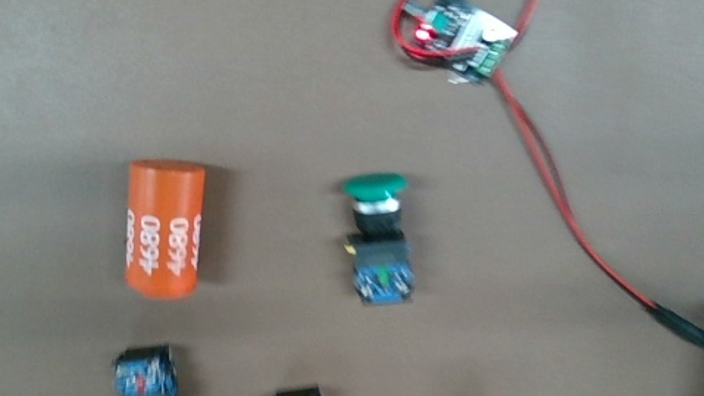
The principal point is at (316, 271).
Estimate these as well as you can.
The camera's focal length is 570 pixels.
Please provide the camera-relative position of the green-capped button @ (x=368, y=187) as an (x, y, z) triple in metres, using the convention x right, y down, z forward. 0.031, -0.051, 0.345
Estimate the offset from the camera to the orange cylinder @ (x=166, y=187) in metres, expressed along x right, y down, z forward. -0.090, -0.050, 0.344
